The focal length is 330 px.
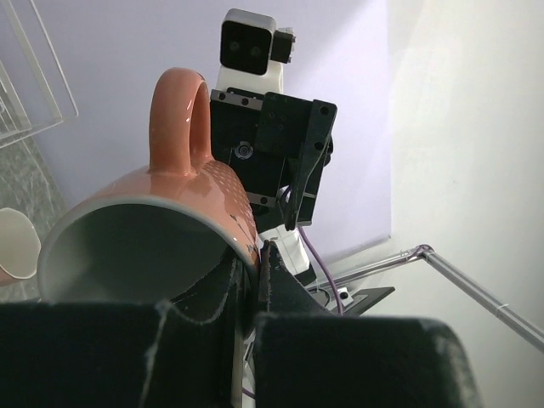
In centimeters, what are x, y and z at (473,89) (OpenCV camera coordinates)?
(63.2, -36.3, 102.5)

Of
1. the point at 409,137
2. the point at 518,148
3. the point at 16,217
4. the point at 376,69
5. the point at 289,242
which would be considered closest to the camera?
the point at 16,217

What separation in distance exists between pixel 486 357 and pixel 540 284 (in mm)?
429

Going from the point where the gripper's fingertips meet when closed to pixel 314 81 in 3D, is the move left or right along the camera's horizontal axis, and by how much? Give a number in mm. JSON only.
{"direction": "right", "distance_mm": 118}

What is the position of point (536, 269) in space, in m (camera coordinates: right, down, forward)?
(1.189, 0.285, 1.471)

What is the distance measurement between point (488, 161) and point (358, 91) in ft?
1.984

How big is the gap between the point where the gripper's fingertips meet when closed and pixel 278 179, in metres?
0.150

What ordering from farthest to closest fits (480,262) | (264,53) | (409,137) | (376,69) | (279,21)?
(480,262)
(409,137)
(376,69)
(279,21)
(264,53)

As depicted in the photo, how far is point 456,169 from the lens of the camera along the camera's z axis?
1128 mm

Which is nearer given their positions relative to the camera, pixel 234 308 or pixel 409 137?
pixel 234 308

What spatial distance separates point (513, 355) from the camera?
1648 mm

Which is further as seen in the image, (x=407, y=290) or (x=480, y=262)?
(x=480, y=262)

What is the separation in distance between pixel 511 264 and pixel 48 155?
171.0cm

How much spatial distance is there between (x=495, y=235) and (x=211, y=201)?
150.3 centimetres

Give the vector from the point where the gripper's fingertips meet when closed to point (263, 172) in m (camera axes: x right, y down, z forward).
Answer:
(-0.001, -0.047, 0.143)

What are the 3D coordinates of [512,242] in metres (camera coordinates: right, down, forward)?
(0.997, 0.150, 1.355)

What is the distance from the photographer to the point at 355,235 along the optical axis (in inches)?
43.20

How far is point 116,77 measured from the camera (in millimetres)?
726

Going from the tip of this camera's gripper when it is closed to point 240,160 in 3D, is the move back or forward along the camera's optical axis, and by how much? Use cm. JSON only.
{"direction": "forward", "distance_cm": 14.0}

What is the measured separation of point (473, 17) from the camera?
0.933 m

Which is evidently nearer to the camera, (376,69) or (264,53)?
(264,53)

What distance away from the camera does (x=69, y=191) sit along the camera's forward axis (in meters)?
0.783

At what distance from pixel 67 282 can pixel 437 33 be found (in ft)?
3.574

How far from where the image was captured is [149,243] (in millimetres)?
161

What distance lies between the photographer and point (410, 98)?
97.1 cm

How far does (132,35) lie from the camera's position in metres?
0.703

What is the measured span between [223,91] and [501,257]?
1.514 m
